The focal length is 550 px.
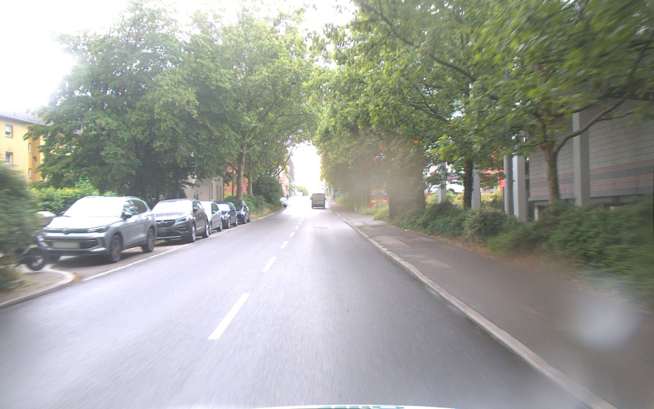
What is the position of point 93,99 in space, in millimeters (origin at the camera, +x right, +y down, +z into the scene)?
(-15250, -6202, 35145)

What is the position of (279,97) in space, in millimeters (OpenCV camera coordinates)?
(-3911, -7292, 40623)

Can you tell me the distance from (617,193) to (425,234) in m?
9.22

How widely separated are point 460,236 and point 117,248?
10862 millimetres

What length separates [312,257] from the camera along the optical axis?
15.1 meters

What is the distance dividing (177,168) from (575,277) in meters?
35.5

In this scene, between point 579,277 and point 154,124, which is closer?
point 579,277

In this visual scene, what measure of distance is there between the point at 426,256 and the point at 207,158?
86.8 ft

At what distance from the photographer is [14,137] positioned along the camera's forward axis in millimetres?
58463

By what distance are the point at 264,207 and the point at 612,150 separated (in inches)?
1280

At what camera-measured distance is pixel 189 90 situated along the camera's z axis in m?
34.8

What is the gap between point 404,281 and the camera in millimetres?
10839

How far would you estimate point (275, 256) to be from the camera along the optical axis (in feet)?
49.8

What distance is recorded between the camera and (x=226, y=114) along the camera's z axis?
38896 millimetres

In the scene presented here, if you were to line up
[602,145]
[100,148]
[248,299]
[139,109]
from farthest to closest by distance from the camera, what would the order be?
1. [100,148]
2. [139,109]
3. [602,145]
4. [248,299]

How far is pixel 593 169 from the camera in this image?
26434mm

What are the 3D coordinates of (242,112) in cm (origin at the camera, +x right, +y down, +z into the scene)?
(-656, -615, 3991)

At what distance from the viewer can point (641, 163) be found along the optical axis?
73.7 feet

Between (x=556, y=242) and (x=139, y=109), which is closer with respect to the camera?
(x=556, y=242)

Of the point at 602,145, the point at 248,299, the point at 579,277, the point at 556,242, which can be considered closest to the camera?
the point at 248,299

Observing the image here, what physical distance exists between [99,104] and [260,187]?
2721cm

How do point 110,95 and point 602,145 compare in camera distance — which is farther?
point 110,95

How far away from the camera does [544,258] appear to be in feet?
39.1
